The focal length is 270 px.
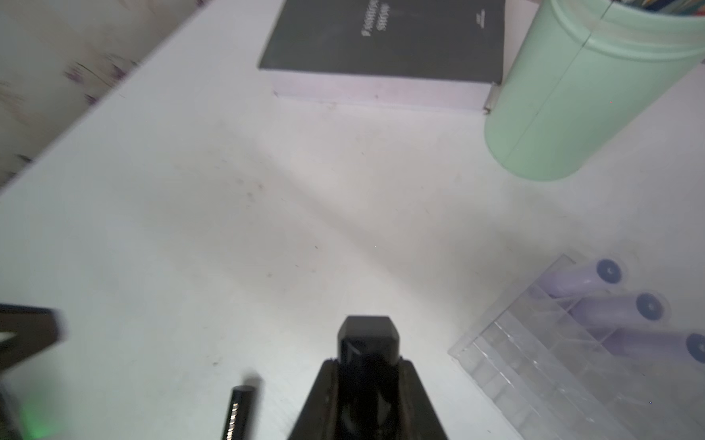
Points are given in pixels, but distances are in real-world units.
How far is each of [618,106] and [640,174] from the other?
0.14 meters

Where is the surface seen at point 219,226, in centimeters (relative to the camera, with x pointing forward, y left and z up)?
(30.7, 14.9, -0.8)

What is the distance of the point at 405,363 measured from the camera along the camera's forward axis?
0.294 ft

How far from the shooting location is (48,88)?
0.40 metres

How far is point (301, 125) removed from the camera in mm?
336

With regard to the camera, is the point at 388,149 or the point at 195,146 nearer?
the point at 388,149

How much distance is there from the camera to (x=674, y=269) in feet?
0.73

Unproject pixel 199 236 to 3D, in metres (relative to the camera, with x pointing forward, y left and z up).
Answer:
(0.306, 0.171, -0.018)

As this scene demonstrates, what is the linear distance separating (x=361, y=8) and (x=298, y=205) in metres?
0.24

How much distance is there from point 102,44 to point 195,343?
0.44 meters

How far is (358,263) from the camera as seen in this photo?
26.9 cm

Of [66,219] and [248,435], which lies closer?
[248,435]

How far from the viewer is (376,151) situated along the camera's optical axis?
0.31 meters

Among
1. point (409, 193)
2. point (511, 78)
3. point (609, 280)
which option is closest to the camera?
point (609, 280)

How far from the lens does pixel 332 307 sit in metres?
0.26

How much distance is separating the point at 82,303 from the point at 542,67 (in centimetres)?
48.2

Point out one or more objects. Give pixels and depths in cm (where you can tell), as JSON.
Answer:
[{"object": "black lipstick", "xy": [367, 335], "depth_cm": 8.0}, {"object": "clear organizer", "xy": [515, 381]}]

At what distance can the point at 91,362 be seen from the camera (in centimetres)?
27.9
